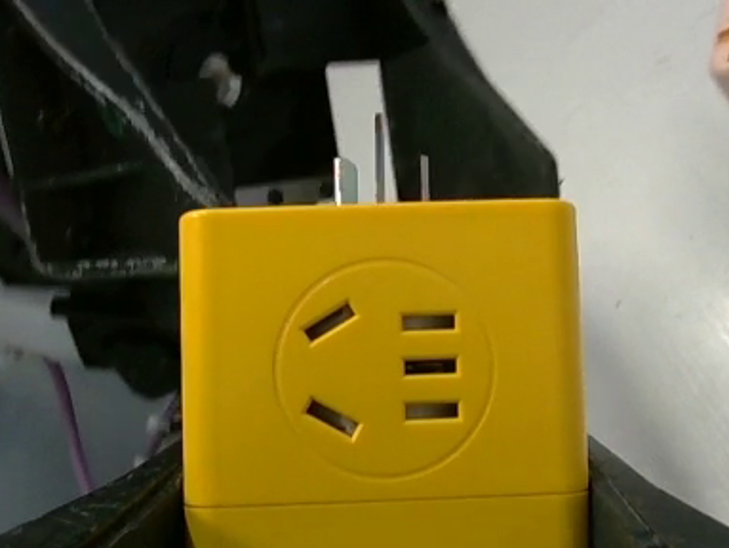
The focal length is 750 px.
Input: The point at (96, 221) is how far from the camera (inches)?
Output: Roughly 8.1in.
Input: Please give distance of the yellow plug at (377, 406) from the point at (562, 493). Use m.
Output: Best guess: 0.029m.
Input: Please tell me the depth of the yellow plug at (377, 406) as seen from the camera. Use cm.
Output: Looks like 10.4cm.
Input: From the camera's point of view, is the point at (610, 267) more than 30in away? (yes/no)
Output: no
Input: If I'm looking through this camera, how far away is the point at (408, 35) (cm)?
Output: Roughly 23.9cm.
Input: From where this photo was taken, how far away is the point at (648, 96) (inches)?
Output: It's 17.5in away.
